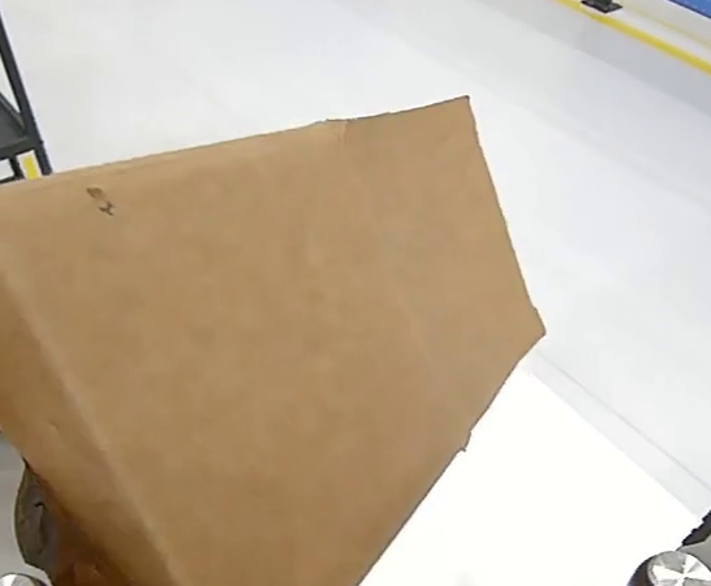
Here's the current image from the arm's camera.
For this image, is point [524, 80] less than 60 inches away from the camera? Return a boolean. False
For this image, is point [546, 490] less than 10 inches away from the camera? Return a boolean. False
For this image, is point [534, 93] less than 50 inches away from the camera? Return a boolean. False
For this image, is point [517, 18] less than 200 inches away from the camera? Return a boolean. True
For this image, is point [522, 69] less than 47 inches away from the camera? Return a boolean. False
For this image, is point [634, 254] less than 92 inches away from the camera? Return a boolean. True
